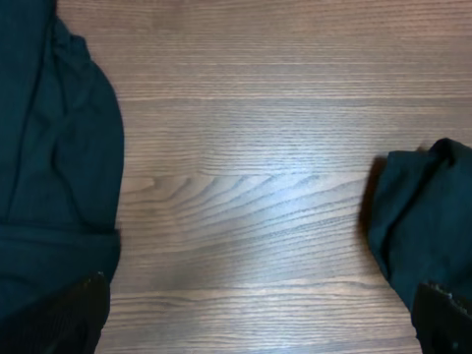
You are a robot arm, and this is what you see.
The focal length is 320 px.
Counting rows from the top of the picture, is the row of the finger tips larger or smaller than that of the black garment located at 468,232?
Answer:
larger
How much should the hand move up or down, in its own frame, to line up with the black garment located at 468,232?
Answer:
5.3 inches down
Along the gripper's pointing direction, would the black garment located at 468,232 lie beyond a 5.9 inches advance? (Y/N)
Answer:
Y
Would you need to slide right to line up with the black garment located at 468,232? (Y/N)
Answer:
Y
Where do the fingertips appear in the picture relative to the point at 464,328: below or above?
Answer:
above
